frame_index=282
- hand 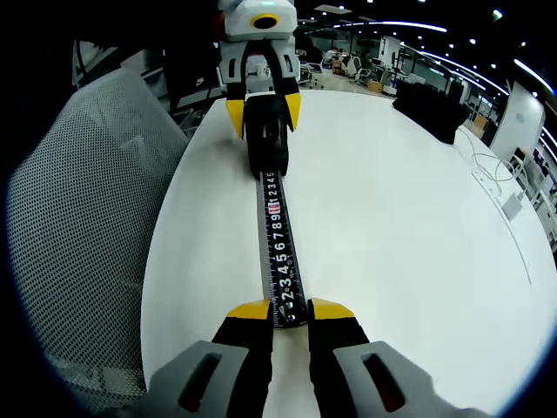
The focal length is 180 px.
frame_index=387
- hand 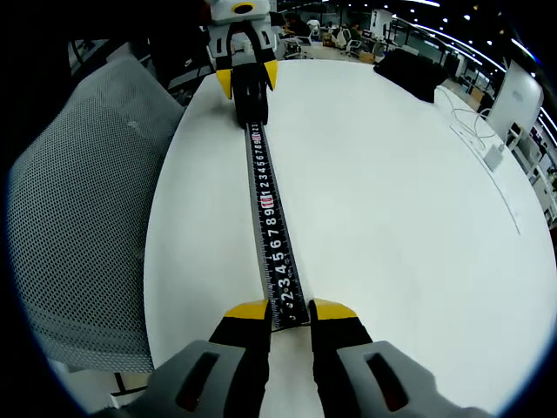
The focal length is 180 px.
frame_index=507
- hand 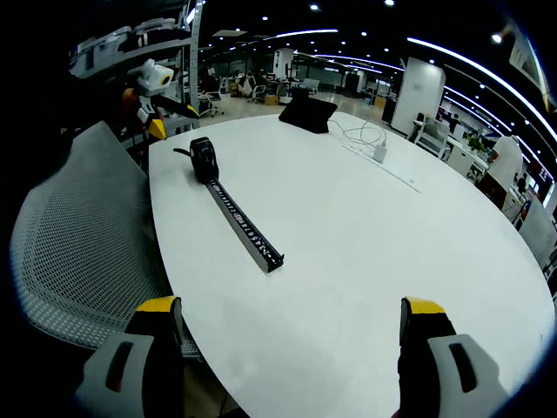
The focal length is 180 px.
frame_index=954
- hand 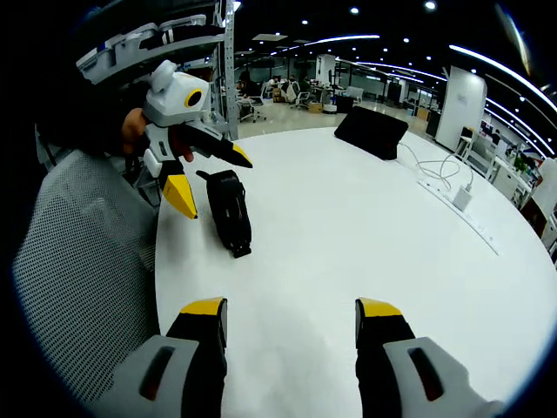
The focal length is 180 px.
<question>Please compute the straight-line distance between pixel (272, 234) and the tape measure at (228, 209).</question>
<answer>Around 2.9 inches.</answer>
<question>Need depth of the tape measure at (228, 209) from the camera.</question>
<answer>Looks like 8.7 inches.</answer>
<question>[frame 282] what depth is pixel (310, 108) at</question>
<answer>Estimated at 14.6 inches.</answer>
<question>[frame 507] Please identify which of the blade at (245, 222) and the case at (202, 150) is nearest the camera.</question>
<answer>The blade is in front.</answer>
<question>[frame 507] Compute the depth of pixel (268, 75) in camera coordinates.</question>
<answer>Estimated at 167.4 inches.</answer>
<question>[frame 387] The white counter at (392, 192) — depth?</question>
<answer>The camera is 6.8 inches from the white counter at (392, 192).</answer>
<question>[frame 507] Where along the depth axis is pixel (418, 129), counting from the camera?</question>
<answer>93.2 inches, roughly.</answer>
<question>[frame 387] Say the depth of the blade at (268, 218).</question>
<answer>The depth is 6.1 inches.</answer>
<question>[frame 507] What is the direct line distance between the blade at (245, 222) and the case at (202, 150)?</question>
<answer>My estimate is 7.2 inches.</answer>
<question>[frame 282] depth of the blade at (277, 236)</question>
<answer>5.9 inches, roughly.</answer>
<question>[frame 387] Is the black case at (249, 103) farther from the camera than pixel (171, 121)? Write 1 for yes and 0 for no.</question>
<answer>0</answer>
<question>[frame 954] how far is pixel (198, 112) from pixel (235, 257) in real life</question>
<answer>Roughly 8.2 inches.</answer>
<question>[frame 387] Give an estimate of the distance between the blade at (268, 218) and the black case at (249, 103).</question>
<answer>Roughly 6.3 inches.</answer>
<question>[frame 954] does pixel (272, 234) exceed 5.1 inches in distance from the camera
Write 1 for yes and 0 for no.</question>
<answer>1</answer>
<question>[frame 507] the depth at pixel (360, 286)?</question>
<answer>Maybe 8.8 inches.</answer>
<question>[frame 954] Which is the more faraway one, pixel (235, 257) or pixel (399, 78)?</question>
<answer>I'd go with pixel (399, 78).</answer>
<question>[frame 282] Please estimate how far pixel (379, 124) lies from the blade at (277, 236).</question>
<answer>13.8 inches</answer>
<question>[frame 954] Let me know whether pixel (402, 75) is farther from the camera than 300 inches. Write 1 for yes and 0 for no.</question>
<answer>0</answer>
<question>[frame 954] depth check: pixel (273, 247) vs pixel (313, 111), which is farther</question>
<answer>Pixel (313, 111) is the more distant one.</answer>
